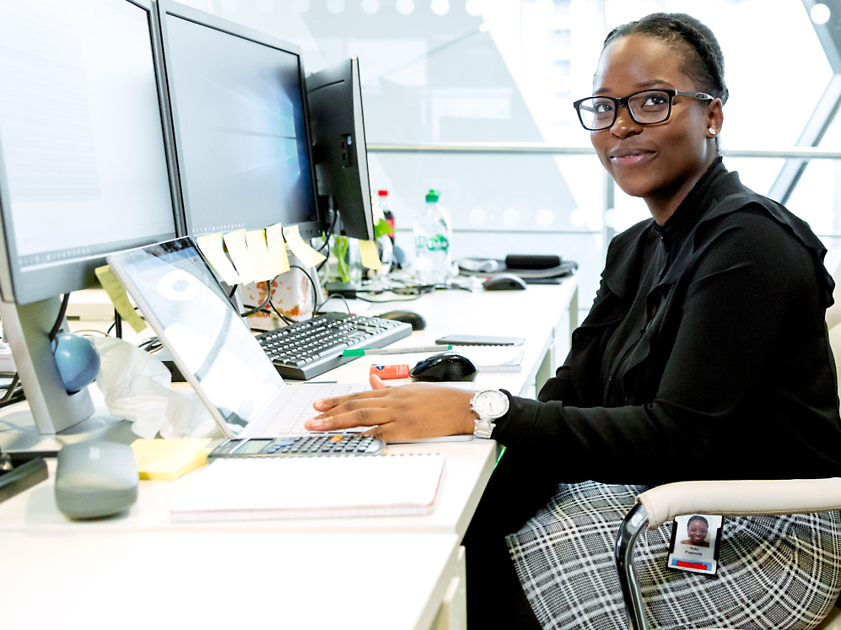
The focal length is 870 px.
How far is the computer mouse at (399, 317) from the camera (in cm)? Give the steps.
Edge pixels: (383, 312), (423, 328)
Physical span parallel to the image plane ≈ 8.6 cm
Span in the image = √((423 - 383)² + (328 - 312)²) = 43 px
Distance from the camera = focal length · physical span / span in the image = 870 · 8.6 / 43 = 174.0 cm
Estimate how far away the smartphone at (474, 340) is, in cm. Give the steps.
Edge pixels: (435, 340), (524, 340)
Physical span parallel to the image plane ≈ 15.7 cm
Span in the image = 524 - 435 = 89 px
Distance from the camera = focal length · physical span / span in the image = 870 · 15.7 / 89 = 153.5 cm
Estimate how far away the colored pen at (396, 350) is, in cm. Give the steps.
Edge pixels: (343, 353), (450, 348)
Physical span parallel to the image plane ≈ 18.1 cm
Span in the image = √((450 - 343)² + (353 - 348)²) = 107 px
Distance from the camera = focal length · physical span / span in the image = 870 · 18.1 / 107 = 147.2 cm
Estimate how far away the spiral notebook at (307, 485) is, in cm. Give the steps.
Edge pixels: (178, 494), (438, 487)
Physical span parallel to the image plane ≈ 23.2 cm
Span in the image = √((438 - 178)² + (494 - 487)²) = 260 px
Distance from the camera = focal length · physical span / span in the image = 870 · 23.2 / 260 = 77.6 cm
